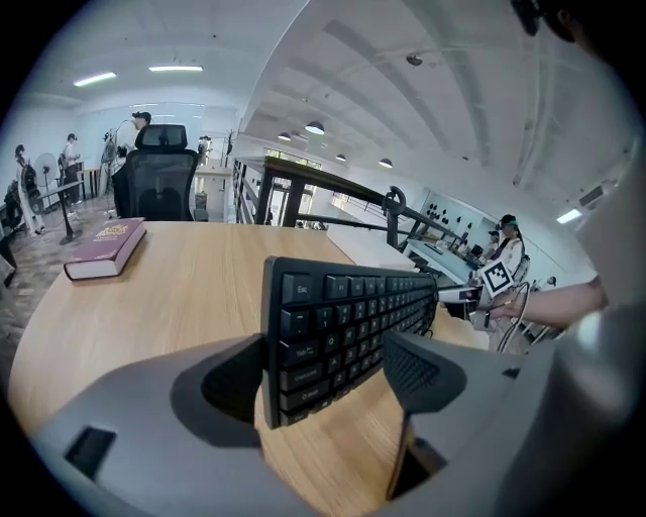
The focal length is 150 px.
What's the camera's distance to the point at (241,318) in inches? Digits only.
8.9
How much greater is the camera distance to the point at (265,216) than to the keyboard located at (344,323) in inches? Digits only.
22.1
distance camera the point at (407,263)
Give it in inches. Digits only.
20.6
As seen in the photo, which lies farther from the camera: the point at (392,369) or the point at (291,129)?
point at (291,129)
